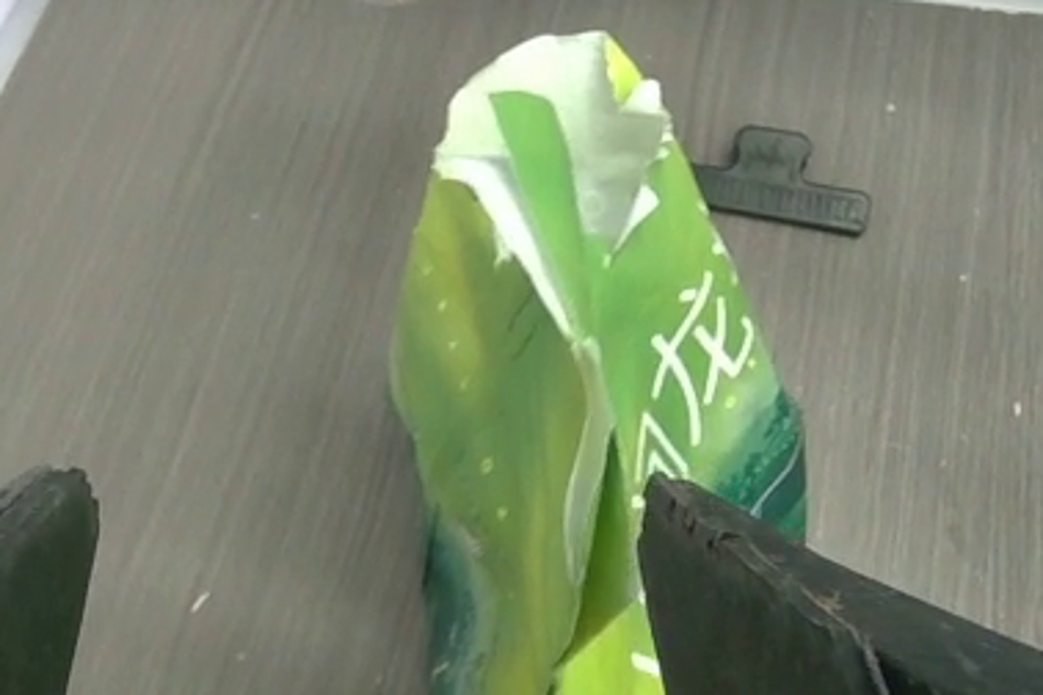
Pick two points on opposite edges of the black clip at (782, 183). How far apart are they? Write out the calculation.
True size ≈ 4.6 cm
Endpoints: (776, 219), (793, 132)
Size in pixels = √((793 − 776)² + (219 − 132)²) = 89 px
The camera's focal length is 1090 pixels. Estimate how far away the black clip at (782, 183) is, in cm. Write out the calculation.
Distance = focal length × true size ÷ size in pixels = 1090 × 4.6 ÷ 89 = 56.3 cm
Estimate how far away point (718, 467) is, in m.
0.34
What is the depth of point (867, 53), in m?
0.57
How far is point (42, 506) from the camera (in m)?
0.13
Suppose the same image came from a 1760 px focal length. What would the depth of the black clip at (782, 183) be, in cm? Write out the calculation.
Distance = focal length × true size ÷ size in pixels = 1760 × 4.6 ÷ 89 = 91.0 cm
